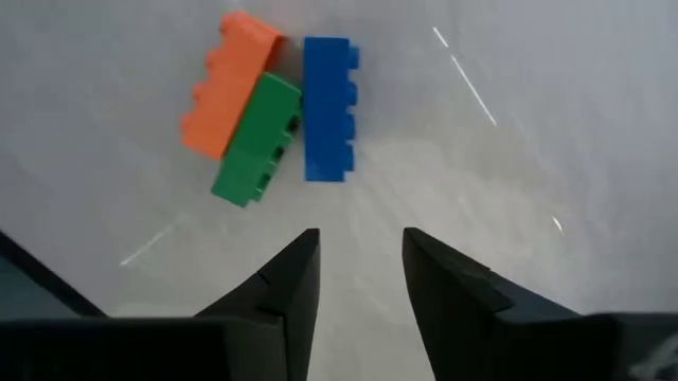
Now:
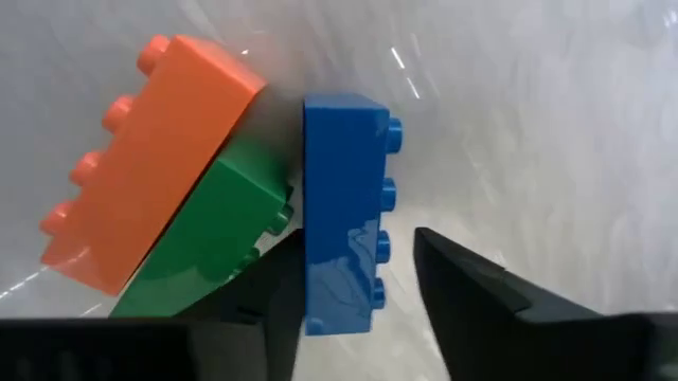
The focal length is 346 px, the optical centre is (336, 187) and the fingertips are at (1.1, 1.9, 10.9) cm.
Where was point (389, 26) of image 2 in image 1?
out of view
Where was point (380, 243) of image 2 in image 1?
[348, 124]
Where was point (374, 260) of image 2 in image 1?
[345, 136]
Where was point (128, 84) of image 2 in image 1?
[215, 41]
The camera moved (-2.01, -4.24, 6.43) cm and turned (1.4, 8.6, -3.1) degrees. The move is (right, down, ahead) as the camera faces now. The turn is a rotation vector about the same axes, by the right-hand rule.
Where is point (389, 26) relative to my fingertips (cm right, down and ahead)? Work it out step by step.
Same point in image 1: out of view, so can't triangulate
Estimated depth: about 10.7 cm
Right of the camera = (x - centre x) * depth / focal length = (389 - 336) * 10.7 / 346 = 1.6 cm
Down from the camera = (y - centre y) * depth / focal length = (26 - 187) * 10.7 / 346 = -5.0 cm
From the fingertips = (right, down, depth) - fingertips = (1.6, -5.0, 10.7) - (1.1, 1.9, 10.9) = (0.5, -6.9, -0.2) cm
Between the fingers? no
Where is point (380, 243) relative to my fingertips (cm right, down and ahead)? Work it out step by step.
Same point in image 1: (348, 124)
Lens distortion: small
With the camera's turn undone = (348, 124) rotated by (-1.4, -8.6, 3.1) degrees = (299, 132)
Parallax in y = 132 - 243 = -111 px
Pixels from centre = 132 - 187 = -55 px
Depth = (focal length * move down - pixels from centre * move ahead) / parallax = (346 * (-4.24) - (-55) * 6.43) / (-111) = (-1467.04 - (-353.65)) / (-111) = -1113.39 / (-111) = 10.0 cm
Right of the camera = (x - centre x) * depth / focal length = (380 - 336) * 10.0 / 346 = 1.3 cm
Down from the camera = (y - centre y) * depth / focal length = (243 - 187) * 10.0 / 346 = 1.6 cm
From the fingertips = (right, down, depth) - fingertips = (1.3, 1.6, 10.0) - (1.1, 1.9, 10.9) = (0.2, -0.3, -0.9) cm
Between the fingers? yes
